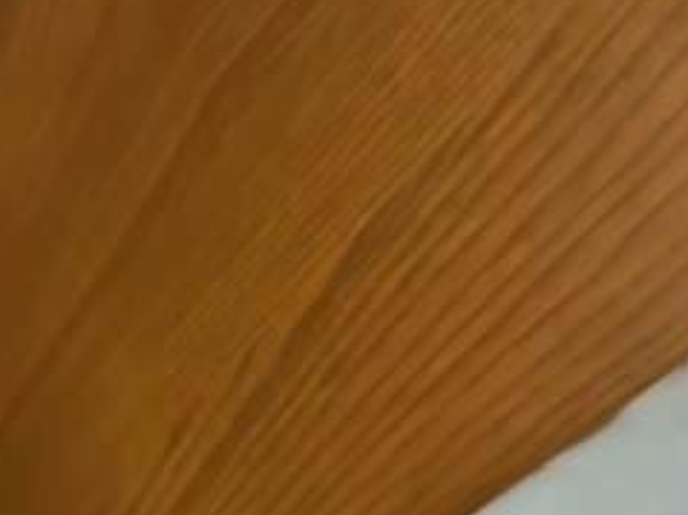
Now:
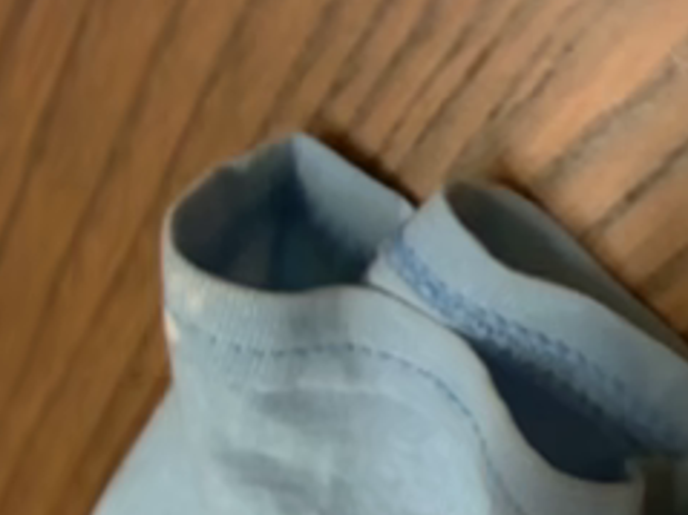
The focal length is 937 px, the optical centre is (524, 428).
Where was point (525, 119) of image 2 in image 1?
out of view
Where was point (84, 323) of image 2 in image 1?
out of view
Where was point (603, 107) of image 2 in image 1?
out of view
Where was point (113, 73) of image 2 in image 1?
out of view
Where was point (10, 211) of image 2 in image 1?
out of view
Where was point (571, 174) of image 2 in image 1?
out of view
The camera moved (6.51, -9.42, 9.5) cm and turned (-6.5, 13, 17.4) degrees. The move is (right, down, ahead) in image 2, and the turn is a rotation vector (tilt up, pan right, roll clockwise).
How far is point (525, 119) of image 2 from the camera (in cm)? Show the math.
Same point in image 1: out of view, so can't triangulate
Depth by eye ≈ 12.0 cm
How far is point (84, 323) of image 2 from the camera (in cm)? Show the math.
Same point in image 1: out of view, so can't triangulate
Depth by eye ≈ 15.8 cm
